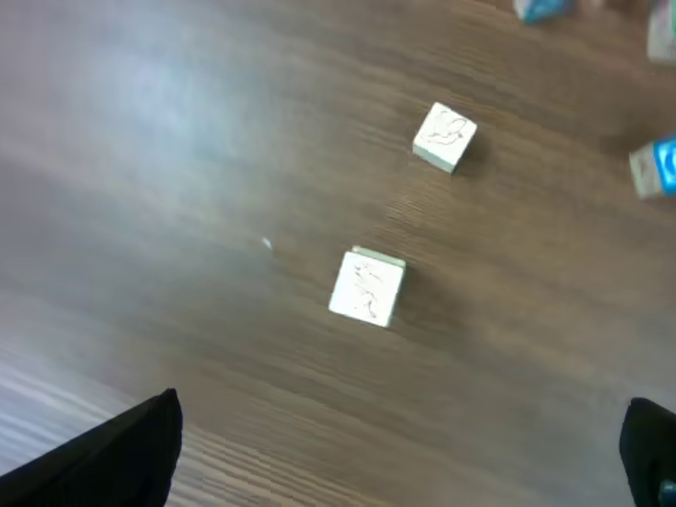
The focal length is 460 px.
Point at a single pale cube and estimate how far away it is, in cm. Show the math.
Position in the image: (445, 137)
Opposite edges: (429, 161), (457, 113)
Apparent size = √((457 − 429)² + (161 − 113)²) = 56 px
Real size ≈ 3.4 cm
Depth = focal length × real size ÷ apparent size = 460 × 3.4 ÷ 56 = 27.9 cm
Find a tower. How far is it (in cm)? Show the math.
Position in the image: (368, 288)
Opposite edges: (336, 276), (397, 295)
Apparent size = √((397 − 336)² + (295 − 276)²) = 64 px
Real size ≈ 3.1 cm
Depth = focal length × real size ÷ apparent size = 460 × 3.1 ÷ 64 = 22.3 cm
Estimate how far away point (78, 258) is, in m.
0.318
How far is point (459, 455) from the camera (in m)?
0.315
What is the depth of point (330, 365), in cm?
31.6
